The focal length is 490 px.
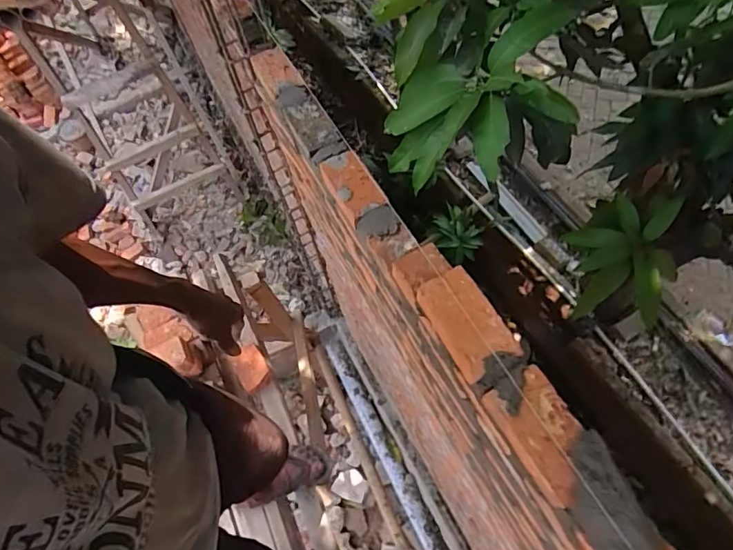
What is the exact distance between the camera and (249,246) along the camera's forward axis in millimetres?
2838

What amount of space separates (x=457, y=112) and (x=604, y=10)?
2.530 ft

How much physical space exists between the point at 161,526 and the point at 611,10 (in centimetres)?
150.5

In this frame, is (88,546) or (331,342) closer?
(88,546)

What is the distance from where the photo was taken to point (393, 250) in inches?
34.73

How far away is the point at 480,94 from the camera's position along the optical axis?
2.765ft

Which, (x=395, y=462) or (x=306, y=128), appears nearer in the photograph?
(x=306, y=128)

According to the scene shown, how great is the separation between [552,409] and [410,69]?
0.645 m

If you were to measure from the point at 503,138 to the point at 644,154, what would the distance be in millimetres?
1138

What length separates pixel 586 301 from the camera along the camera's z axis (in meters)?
1.651

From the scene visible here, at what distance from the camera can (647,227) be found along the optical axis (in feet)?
5.334

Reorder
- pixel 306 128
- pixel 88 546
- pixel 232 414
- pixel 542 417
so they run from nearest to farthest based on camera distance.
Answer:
pixel 88 546 → pixel 542 417 → pixel 232 414 → pixel 306 128

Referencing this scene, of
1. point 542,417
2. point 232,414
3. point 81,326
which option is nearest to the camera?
point 81,326

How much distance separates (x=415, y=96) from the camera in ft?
3.039

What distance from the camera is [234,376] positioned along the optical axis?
1.299 m

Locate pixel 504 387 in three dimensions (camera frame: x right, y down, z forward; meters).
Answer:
(0.176, 0.144, 0.637)

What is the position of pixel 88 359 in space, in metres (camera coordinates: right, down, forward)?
(-0.166, 0.051, 0.291)

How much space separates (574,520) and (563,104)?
583mm

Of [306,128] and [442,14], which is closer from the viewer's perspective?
[442,14]

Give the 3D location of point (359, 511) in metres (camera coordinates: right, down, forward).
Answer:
(-0.038, 1.181, 2.490)

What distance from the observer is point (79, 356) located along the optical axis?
284 mm

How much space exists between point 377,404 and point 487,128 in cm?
190.4

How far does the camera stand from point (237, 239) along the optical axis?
282.7cm
